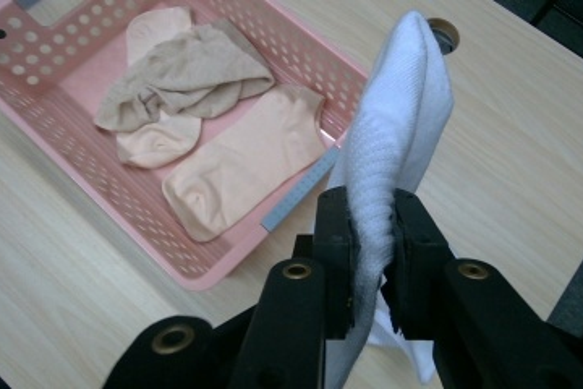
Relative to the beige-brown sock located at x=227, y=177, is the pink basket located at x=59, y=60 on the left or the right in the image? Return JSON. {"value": "left"}
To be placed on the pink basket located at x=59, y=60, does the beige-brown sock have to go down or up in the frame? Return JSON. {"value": "up"}
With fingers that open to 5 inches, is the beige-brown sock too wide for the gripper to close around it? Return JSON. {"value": false}
